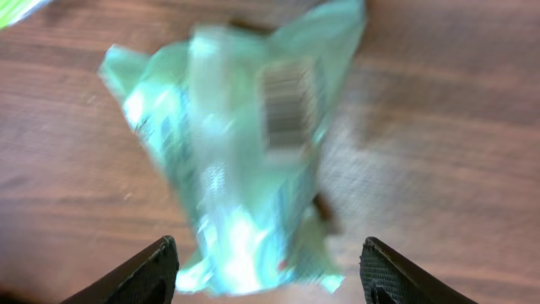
is the mint-green packet at (x=228, y=100) more right than the gripper fingers
Answer: No.
Project the fingertip-to-mint-green packet at (x=228, y=100) vector onto the approach axis: how long is it? I need it in cm.
Answer: Roughly 0.8 centimetres.
